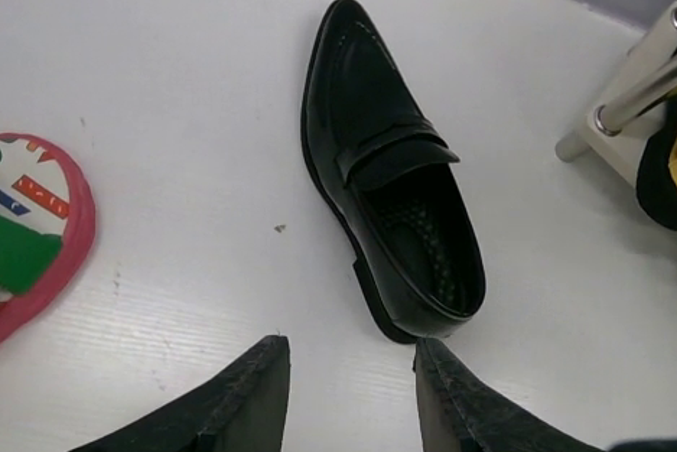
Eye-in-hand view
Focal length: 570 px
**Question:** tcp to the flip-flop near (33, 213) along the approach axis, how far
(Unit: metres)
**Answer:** About 0.206 meters.

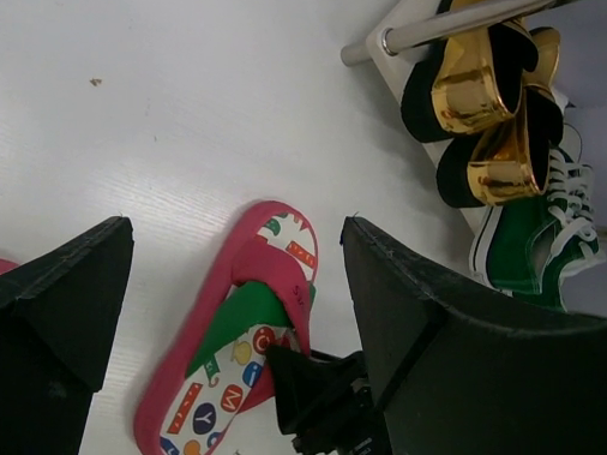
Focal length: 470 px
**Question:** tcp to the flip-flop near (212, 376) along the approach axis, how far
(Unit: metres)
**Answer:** About 0.038 meters.

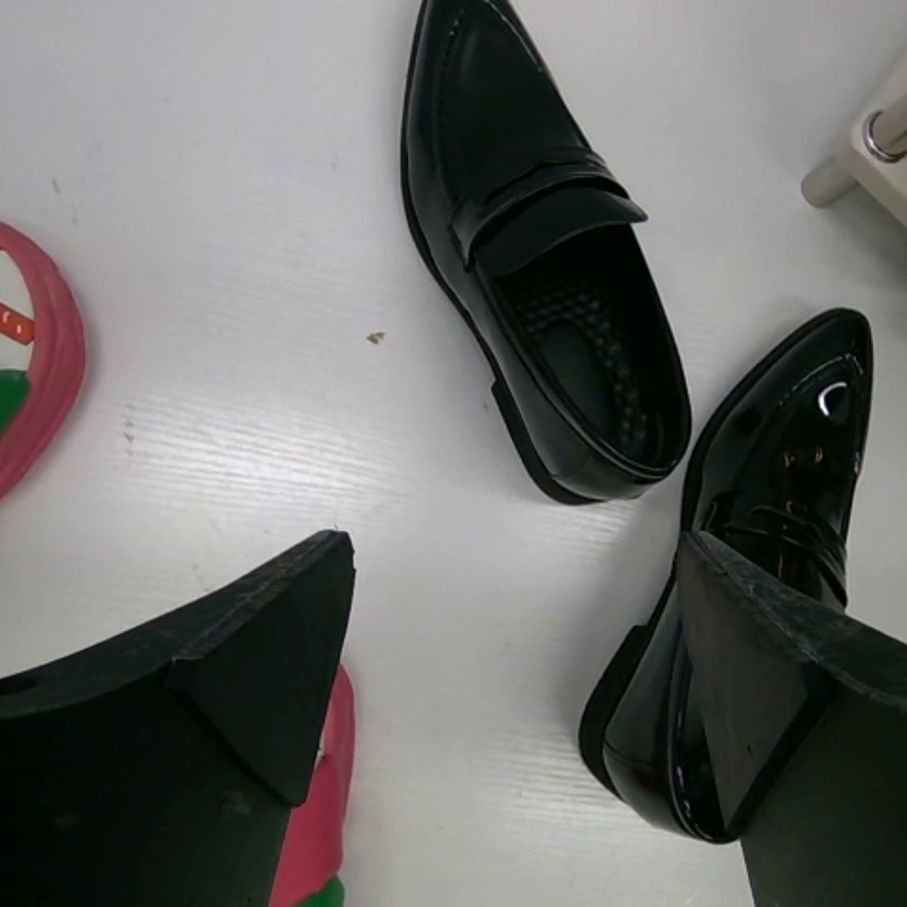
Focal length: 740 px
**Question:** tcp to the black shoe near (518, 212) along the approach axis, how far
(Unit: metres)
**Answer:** About 0.226 meters.

